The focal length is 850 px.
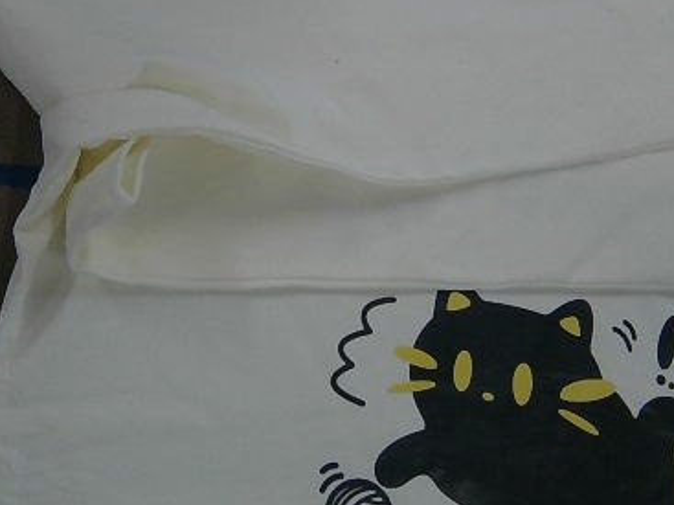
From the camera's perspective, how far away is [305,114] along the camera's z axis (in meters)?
0.411

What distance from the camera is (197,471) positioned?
36.1cm

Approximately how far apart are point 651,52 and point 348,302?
0.764 ft

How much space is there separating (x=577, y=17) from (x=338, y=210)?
0.605 feet

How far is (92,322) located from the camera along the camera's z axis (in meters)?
0.364

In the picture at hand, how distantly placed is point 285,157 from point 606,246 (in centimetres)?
17.3

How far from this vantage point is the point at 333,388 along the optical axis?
1.265ft

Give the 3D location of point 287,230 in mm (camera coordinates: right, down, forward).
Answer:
(-23, -10, 395)

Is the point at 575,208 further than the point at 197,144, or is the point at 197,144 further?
the point at 575,208

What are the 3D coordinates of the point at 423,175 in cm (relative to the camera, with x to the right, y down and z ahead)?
(4.2, -3.8, 41.9)

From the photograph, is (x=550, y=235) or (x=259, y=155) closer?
(x=259, y=155)

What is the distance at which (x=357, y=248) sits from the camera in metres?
0.402

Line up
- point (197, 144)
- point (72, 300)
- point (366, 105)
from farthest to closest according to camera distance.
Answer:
point (366, 105)
point (197, 144)
point (72, 300)

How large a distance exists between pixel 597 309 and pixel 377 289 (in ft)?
0.378

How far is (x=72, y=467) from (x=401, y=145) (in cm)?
21.0

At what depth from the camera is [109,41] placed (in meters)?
0.394

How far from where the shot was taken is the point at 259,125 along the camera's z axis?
39.8cm

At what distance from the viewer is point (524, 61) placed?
1.491 feet

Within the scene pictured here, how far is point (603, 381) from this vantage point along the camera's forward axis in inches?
16.69

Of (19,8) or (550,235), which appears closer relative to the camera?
(19,8)

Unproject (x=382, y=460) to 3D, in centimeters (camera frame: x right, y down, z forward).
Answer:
(2.0, 9.2, 38.5)

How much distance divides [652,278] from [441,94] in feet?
0.468

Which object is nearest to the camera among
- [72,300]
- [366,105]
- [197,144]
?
[72,300]
